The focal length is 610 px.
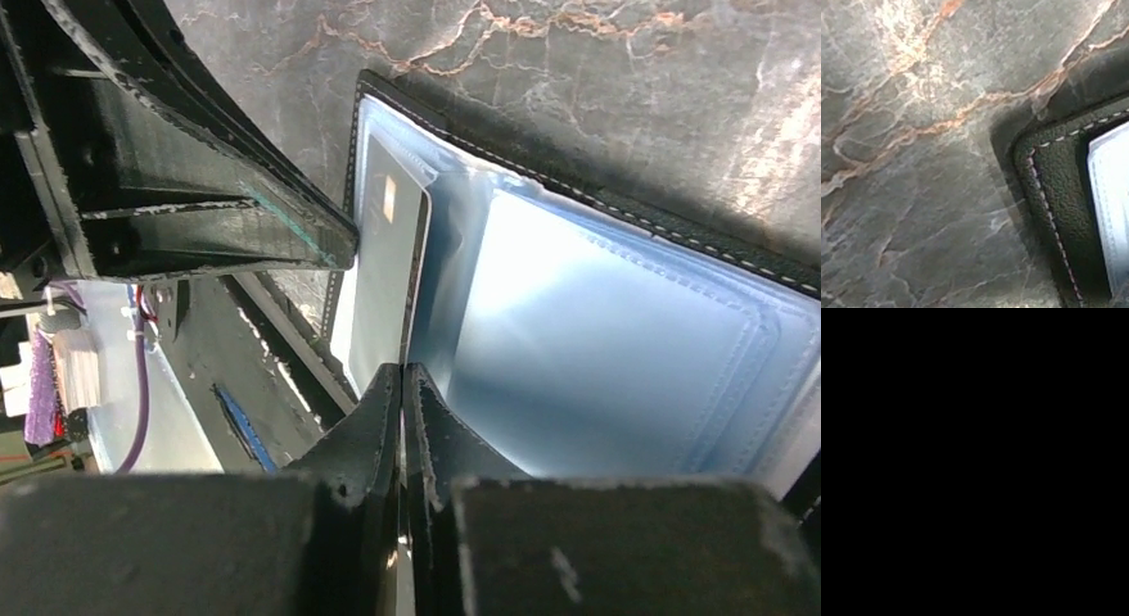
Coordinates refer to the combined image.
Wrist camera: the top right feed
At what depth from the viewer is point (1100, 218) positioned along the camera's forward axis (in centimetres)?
12.6

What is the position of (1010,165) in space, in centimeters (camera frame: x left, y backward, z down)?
(-0.7, -12.0, 0.2)

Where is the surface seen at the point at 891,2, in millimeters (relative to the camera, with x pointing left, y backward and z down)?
(11, -101, -22)

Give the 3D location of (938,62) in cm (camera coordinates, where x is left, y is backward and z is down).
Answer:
(0.5, -10.7, -1.5)

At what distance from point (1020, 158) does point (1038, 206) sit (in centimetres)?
1.2

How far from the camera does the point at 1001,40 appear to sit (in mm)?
110

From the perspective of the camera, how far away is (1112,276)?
135 mm

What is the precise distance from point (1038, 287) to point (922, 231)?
0.033 m

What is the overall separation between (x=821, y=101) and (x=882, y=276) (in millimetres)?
34

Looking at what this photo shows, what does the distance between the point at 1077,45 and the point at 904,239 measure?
48 mm

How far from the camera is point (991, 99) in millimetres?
114

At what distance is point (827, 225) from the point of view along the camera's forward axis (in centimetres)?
11.0

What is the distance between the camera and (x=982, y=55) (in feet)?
0.361

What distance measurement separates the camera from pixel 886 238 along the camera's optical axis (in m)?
0.115

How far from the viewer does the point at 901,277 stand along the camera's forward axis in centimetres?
11.9

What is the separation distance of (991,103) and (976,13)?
0.016 metres

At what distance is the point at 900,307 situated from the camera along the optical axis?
12.2cm
